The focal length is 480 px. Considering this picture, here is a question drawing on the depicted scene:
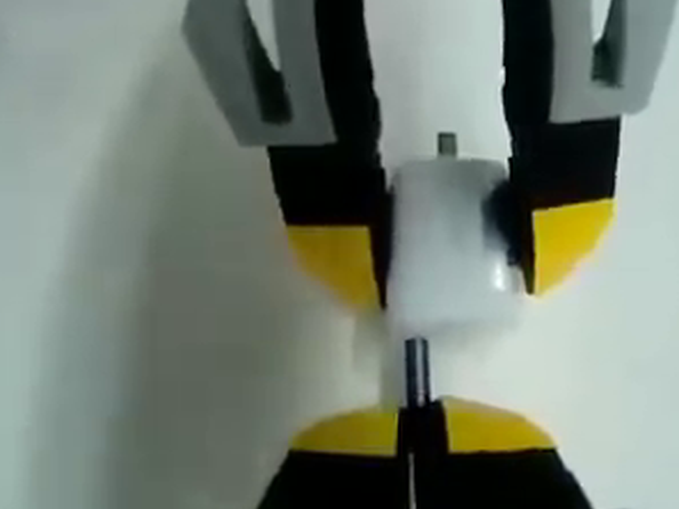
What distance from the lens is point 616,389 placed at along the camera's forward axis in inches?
5.30

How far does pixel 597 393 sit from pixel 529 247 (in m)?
0.062

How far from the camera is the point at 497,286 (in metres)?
0.118

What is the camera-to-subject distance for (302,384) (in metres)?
0.143

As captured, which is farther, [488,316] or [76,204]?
[76,204]

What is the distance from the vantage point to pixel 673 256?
15.1 cm

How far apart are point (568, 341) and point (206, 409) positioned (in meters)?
0.116

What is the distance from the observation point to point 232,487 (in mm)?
131

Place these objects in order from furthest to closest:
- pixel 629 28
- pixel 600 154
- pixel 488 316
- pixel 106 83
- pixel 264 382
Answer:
pixel 106 83, pixel 264 382, pixel 488 316, pixel 600 154, pixel 629 28

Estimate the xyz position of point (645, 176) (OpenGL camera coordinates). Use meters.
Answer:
(0.123, 0.029, -0.165)

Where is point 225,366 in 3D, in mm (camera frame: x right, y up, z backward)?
(-36, -35, -146)

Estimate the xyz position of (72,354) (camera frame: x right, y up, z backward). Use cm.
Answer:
(-9.4, -3.7, -14.8)

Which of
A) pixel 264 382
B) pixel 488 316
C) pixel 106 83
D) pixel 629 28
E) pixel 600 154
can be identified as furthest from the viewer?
pixel 106 83

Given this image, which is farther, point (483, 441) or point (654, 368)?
point (654, 368)

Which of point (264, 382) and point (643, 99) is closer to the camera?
point (643, 99)

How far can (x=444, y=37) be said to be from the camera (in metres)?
0.196

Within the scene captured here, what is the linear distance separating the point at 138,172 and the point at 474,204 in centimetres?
12.6

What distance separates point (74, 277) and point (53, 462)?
67mm

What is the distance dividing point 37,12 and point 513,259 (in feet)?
0.958

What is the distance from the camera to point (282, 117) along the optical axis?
97 mm

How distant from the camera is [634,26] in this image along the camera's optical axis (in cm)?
6.9

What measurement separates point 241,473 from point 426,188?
3.94 inches

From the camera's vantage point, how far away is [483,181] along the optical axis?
0.125m
